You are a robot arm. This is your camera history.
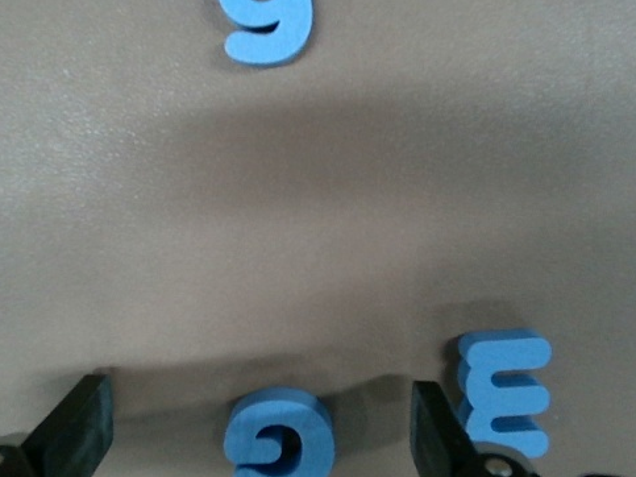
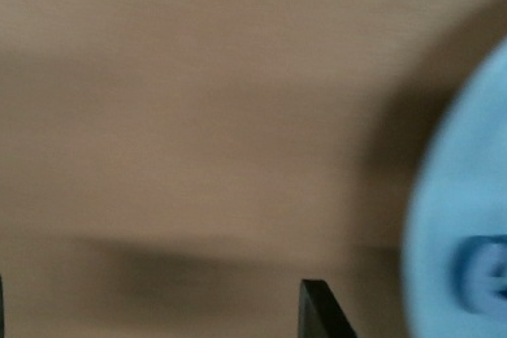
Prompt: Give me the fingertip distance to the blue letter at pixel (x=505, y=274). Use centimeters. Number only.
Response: 12.2

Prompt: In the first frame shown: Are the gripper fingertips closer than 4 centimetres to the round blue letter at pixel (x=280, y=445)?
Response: Yes

